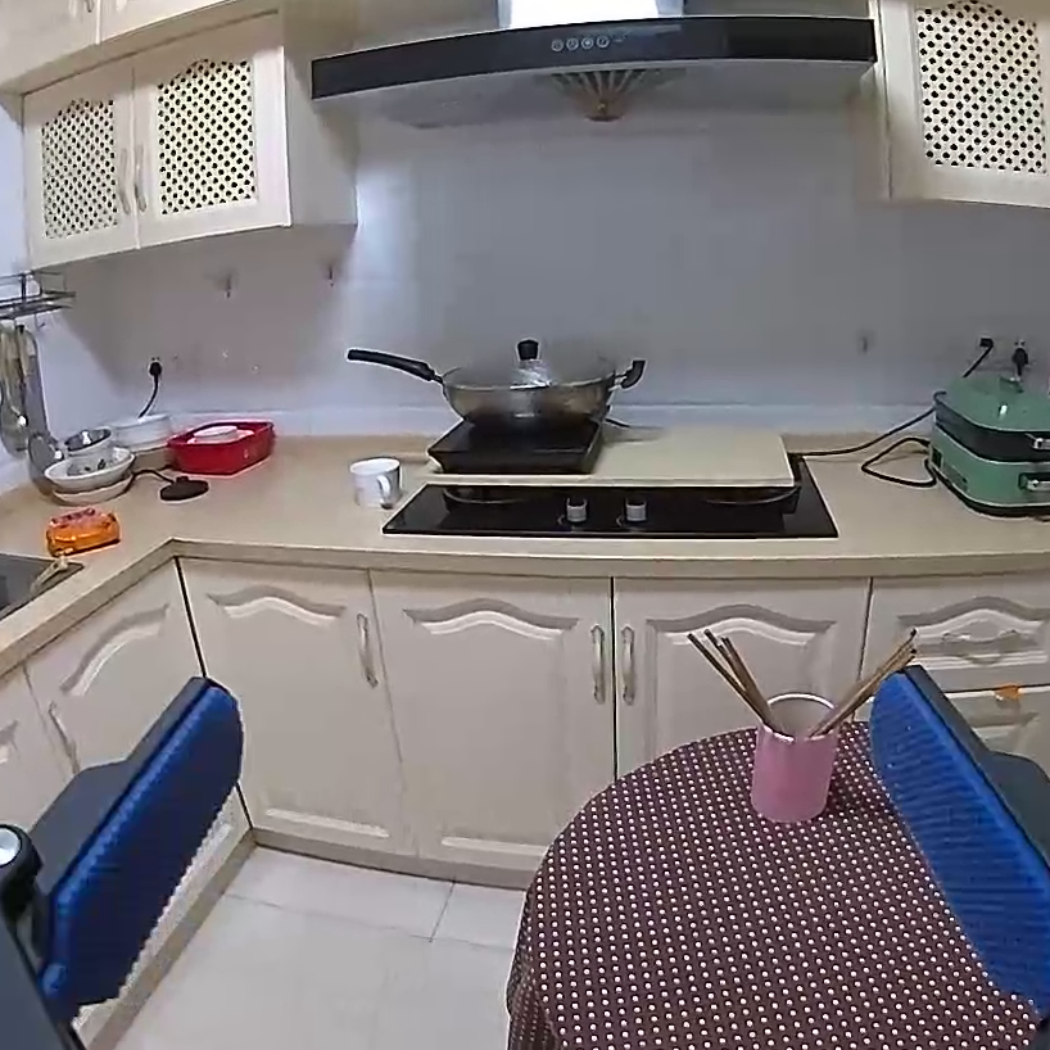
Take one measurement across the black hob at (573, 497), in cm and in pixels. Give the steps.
Real size ~ 75.1 cm
Opposite edges: (413, 497), (822, 497)
Apparent size = 822 - 413 = 409 px
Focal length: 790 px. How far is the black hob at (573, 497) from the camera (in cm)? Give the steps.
Distance = focal length * real size / apparent size = 790 * 75.1 / 409 = 145.1 cm
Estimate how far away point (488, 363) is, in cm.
152.6
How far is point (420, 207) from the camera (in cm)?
167.0
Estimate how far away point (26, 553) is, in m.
1.226
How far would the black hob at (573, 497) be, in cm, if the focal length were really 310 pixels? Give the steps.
Distance = focal length * real size / apparent size = 310 * 75.1 / 409 = 56.9 cm
